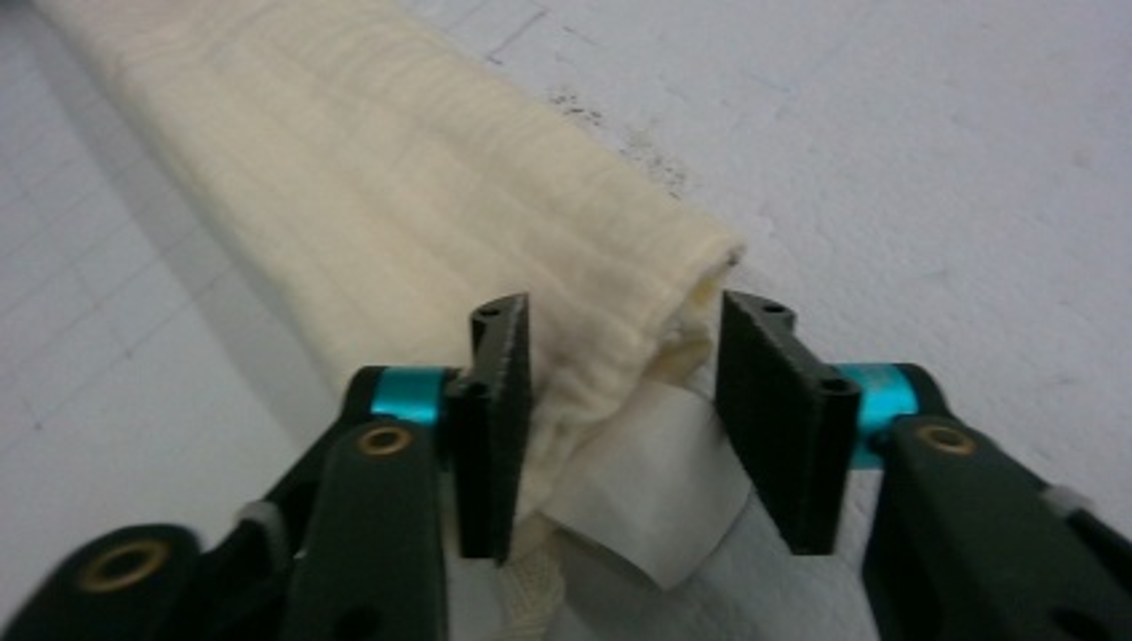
What's the grasp width for the white tag? Answer: ~2.4cm
Quick one: the towel or the white tag, which is farther out from the camera? Answer: The towel
